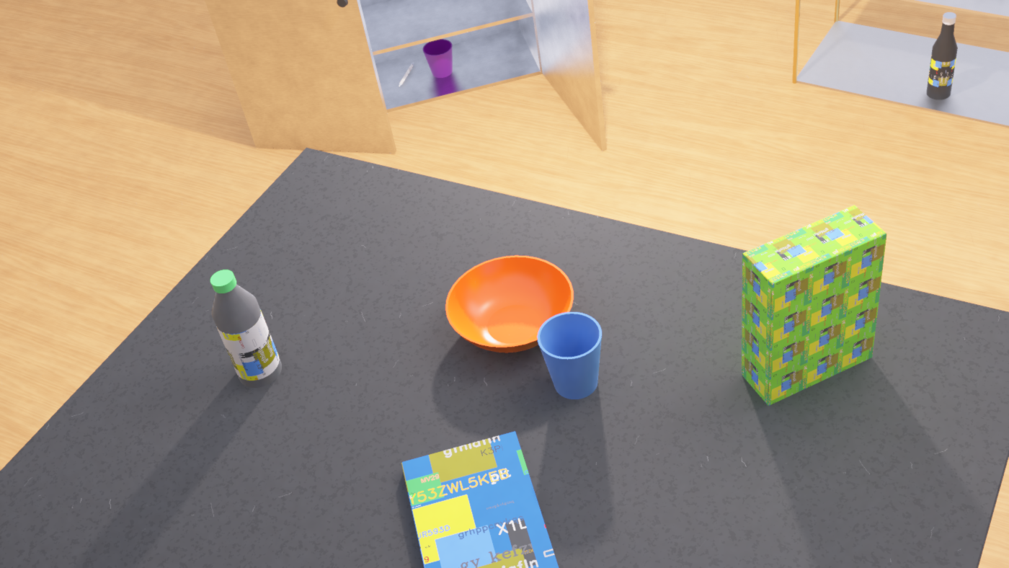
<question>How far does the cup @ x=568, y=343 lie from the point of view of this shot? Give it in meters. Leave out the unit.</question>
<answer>1.54</answer>
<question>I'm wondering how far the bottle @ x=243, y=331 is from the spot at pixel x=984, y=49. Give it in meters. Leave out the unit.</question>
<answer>2.41</answer>
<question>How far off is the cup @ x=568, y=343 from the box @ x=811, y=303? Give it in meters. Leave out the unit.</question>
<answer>0.32</answer>
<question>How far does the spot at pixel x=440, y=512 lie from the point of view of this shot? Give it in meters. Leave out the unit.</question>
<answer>1.41</answer>
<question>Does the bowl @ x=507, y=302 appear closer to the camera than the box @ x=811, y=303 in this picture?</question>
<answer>no</answer>
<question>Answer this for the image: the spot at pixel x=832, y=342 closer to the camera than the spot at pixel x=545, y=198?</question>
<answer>yes</answer>
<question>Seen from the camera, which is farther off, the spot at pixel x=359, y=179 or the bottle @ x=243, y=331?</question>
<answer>spot at pixel x=359, y=179</answer>
